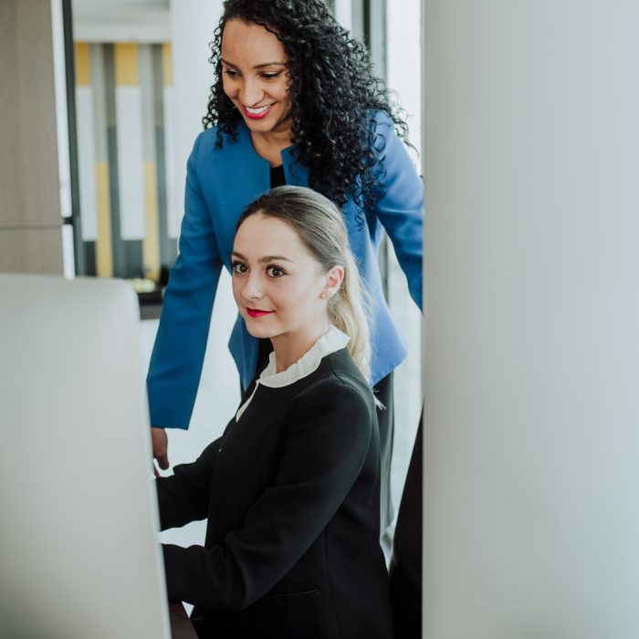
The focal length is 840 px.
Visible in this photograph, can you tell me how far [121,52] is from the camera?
25.0 ft

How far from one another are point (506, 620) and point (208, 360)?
3.97 metres

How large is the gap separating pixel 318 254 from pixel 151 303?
6.14 m

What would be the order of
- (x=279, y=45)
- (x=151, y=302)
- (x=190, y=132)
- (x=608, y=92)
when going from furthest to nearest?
(x=151, y=302), (x=190, y=132), (x=279, y=45), (x=608, y=92)

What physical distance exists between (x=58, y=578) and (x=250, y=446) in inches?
21.4

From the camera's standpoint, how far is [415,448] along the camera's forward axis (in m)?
1.08

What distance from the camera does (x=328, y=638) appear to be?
101cm

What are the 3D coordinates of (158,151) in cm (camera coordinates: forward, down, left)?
(763, -153, 147)

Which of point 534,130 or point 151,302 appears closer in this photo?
point 534,130

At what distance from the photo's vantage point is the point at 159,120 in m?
7.64

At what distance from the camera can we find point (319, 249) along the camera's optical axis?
4.05ft

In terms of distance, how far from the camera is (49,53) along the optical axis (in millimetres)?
2670

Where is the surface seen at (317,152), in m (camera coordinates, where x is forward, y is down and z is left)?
(1.42, -0.28, 0.00)

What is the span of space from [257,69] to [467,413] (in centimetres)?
96

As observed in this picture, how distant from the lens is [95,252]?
7676 mm

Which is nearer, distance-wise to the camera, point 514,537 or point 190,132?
point 514,537

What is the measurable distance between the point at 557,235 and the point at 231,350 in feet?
3.96

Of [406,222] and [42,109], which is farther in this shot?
[42,109]

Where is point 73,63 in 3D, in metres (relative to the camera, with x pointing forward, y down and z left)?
(2.78, -0.85, 0.82)

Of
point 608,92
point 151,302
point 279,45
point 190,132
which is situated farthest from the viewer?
point 151,302

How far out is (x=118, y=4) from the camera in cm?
631

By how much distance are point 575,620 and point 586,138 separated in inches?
12.9

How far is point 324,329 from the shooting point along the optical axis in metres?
1.23
